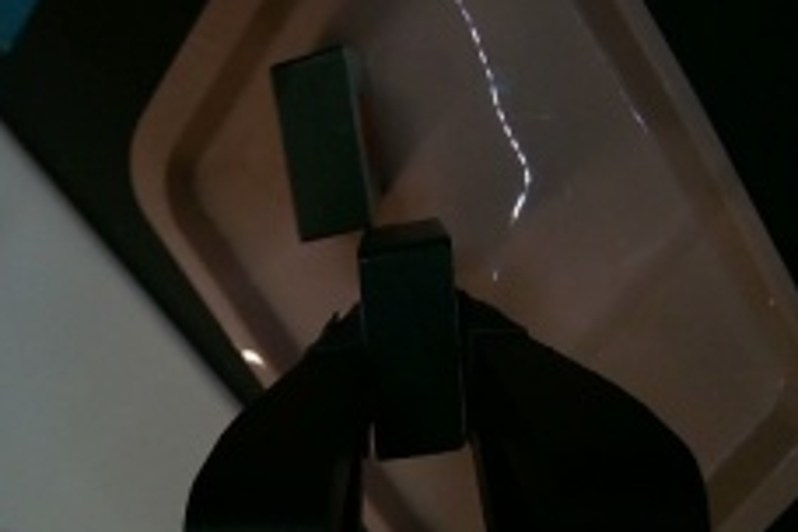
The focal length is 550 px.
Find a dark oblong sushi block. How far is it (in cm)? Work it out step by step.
Pixel: (327, 131)
Edges: (286, 149), (362, 137)
Apparent size = sqrt((362 - 286)^2 + (149 - 137)^2) = 77 px
Physical size: about 2.0 cm
Depth = focal length * physical size / apparent size = 550 * 2.0 / 77 = 14.3 cm
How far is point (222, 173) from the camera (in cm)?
18.8
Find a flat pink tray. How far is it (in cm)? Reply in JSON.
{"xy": [568, 201], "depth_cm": 18.3}
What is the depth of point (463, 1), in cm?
17.4
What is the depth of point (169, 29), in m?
0.181
